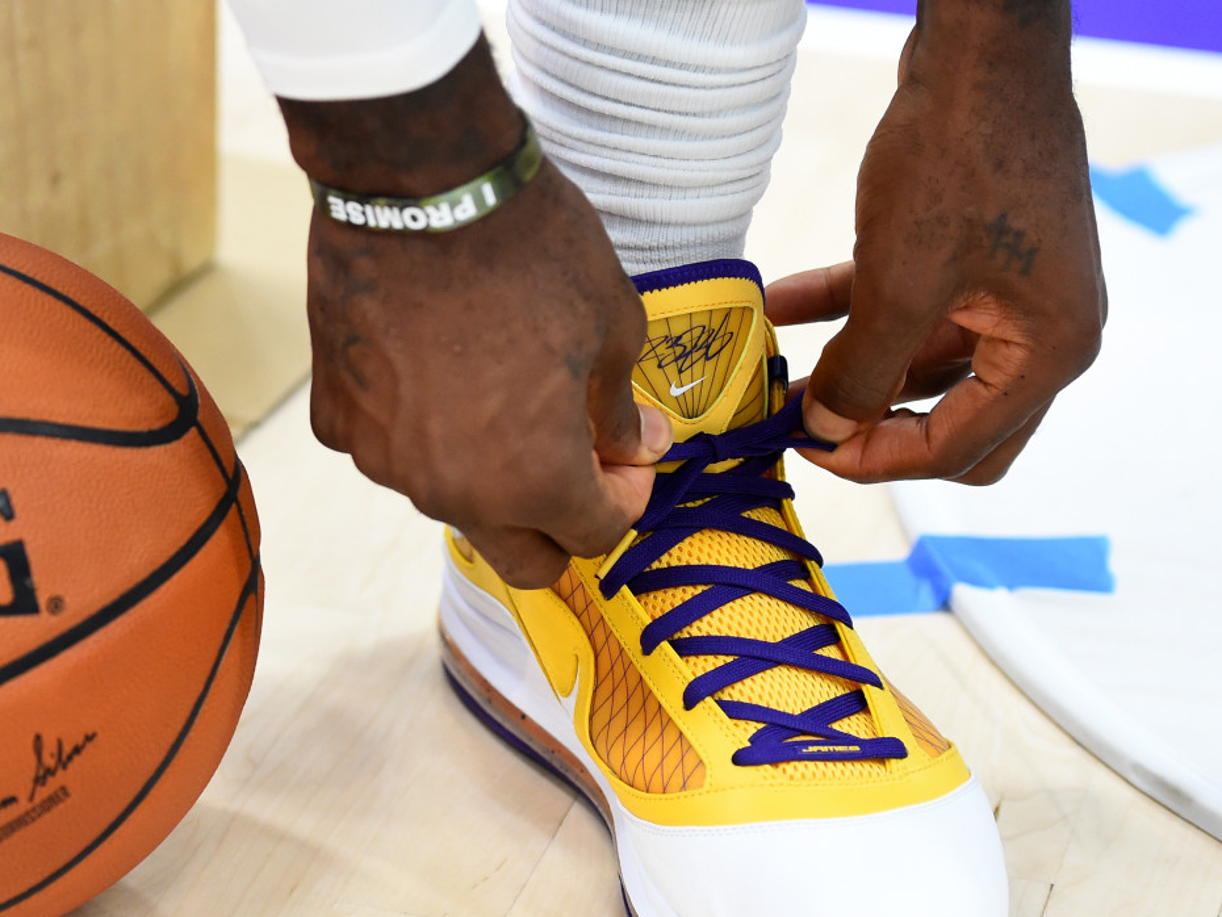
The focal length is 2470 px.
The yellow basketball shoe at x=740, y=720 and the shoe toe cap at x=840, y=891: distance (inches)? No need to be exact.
The yellow basketball shoe at x=740, y=720 and the shoe toe cap at x=840, y=891 sit about 3 in from each other.
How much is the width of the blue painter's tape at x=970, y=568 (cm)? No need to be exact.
From the image, the width of the blue painter's tape at x=970, y=568 is estimated at 2 cm.
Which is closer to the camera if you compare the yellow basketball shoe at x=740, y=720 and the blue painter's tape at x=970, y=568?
Of the yellow basketball shoe at x=740, y=720 and the blue painter's tape at x=970, y=568, nearest the camera position is the yellow basketball shoe.
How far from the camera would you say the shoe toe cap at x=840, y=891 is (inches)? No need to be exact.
The camera sees the shoe toe cap at x=840, y=891 at a depth of 31 in.
